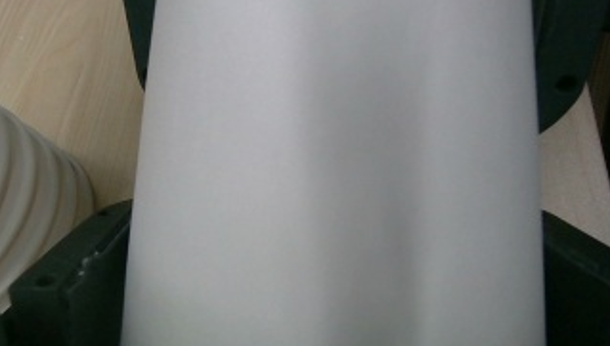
> Camera distance of the cup located at 333,194? Use cm.
approx. 5 cm
> Camera distance of the spot at 108,58? Use cm.
approx. 21 cm
> Camera distance of the spot at 29,237? Use cm.
approx. 14 cm
> Camera distance of the spot at 106,20? Use cm.
approx. 22 cm
> Camera distance of the spot at 104,77? Use cm.
approx. 21 cm
> Camera distance of the spot at 54,199? Use cm.
approx. 15 cm
